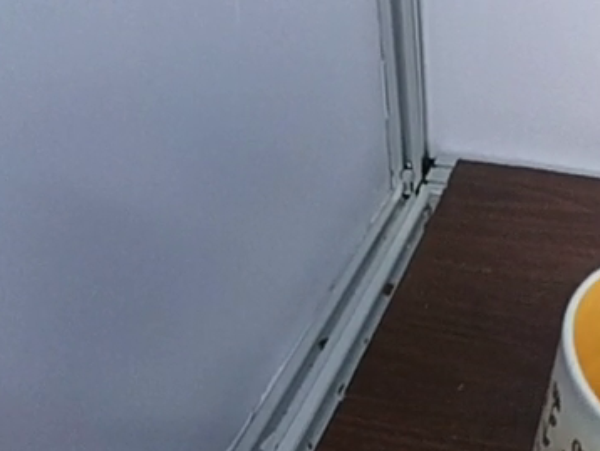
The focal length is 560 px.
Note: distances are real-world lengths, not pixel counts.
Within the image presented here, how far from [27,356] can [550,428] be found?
0.569 feet

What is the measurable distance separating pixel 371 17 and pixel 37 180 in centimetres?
32.3

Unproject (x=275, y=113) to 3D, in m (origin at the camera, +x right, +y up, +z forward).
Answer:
(-0.014, 0.062, 0.309)

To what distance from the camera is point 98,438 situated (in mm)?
205

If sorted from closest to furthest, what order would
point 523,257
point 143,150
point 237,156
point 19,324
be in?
point 19,324, point 143,150, point 237,156, point 523,257

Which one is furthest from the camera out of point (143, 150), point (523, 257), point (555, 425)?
point (523, 257)

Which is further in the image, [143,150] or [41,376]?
[143,150]

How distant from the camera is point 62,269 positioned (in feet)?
0.620

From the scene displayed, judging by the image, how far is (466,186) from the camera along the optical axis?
0.440m

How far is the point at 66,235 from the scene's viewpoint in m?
0.189

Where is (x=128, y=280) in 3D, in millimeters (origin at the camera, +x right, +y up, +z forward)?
(-69, -21, 219)

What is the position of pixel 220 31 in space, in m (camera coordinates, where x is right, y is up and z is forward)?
(-0.038, 0.091, 0.253)

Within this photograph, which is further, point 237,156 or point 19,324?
point 237,156

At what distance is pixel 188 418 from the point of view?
256 mm

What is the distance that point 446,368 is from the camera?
0.963 ft

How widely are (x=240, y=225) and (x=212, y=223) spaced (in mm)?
24

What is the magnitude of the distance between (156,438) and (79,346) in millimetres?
65

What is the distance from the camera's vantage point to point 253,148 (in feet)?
0.963

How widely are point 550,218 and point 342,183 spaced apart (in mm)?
156

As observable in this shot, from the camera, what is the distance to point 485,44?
0.446m

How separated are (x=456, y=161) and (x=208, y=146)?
0.282 meters

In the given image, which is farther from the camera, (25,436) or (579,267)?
(579,267)

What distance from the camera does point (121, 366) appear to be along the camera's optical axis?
217mm
